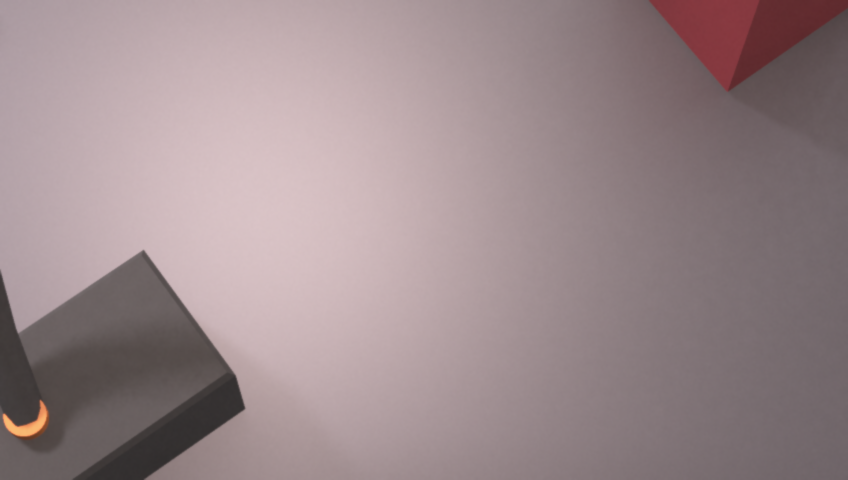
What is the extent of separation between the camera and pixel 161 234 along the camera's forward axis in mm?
755

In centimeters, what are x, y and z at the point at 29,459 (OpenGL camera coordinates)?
(-13.0, -7.2, -67.9)

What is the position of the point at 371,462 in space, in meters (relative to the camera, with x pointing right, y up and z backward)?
(-0.018, -0.078, -0.727)

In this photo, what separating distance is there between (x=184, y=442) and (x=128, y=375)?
4.1 cm

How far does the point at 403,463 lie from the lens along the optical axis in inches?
28.60

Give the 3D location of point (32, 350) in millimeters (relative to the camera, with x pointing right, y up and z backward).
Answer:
(-131, -37, -692)

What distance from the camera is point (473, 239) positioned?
755 millimetres

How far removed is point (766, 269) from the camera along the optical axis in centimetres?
75.2

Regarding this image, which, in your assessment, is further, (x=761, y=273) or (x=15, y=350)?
(x=761, y=273)

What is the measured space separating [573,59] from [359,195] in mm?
97

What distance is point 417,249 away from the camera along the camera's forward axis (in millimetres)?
754

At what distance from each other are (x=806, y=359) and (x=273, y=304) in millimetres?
193

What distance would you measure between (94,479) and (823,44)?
1.043 feet

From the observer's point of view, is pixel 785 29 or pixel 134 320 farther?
pixel 785 29

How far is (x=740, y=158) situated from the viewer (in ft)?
2.515

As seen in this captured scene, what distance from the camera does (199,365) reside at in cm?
69.0

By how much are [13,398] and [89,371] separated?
0.091 feet

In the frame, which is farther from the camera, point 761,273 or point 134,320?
point 761,273

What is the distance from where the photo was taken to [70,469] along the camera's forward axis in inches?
26.68

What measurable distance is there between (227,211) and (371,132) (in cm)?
6.1

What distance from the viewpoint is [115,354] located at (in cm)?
69.1
